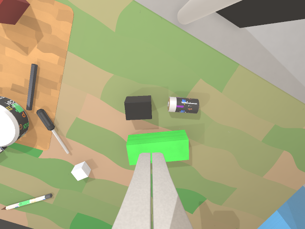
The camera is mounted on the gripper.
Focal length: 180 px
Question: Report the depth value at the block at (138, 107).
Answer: It's about 29.0 cm away.

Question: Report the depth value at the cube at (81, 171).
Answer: It's about 34.8 cm away.

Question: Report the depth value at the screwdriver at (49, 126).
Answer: It's about 32.3 cm away.

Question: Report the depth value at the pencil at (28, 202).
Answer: It's about 39.5 cm away.

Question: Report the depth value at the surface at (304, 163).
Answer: It's about 38.4 cm away.

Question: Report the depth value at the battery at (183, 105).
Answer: It's about 30.0 cm away.

